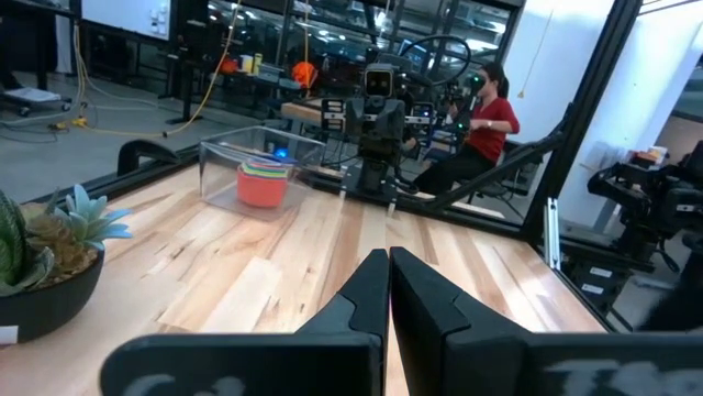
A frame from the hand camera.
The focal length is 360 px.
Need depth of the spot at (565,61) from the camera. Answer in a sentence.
The depth of the spot at (565,61) is 359.2 centimetres.

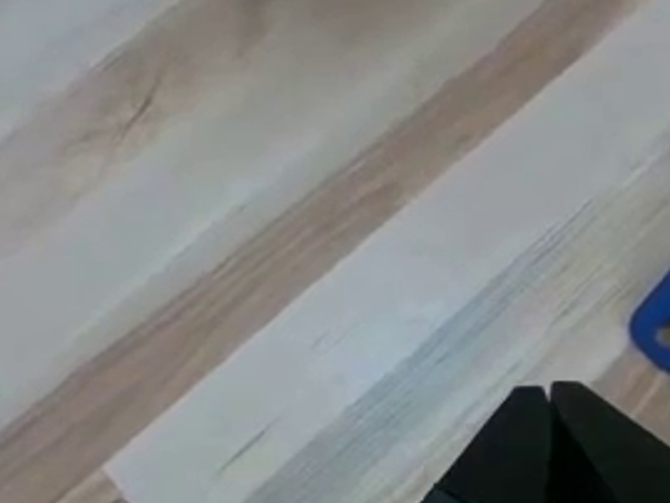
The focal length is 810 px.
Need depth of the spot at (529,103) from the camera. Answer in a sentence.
The depth of the spot at (529,103) is 31.1 centimetres.

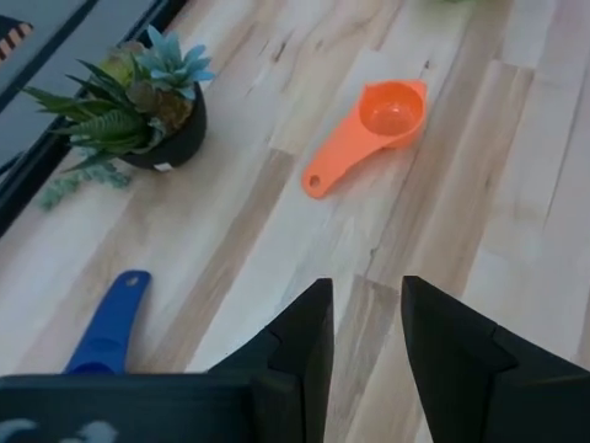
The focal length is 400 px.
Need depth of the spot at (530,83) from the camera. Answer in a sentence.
The depth of the spot at (530,83) is 37.3 centimetres.

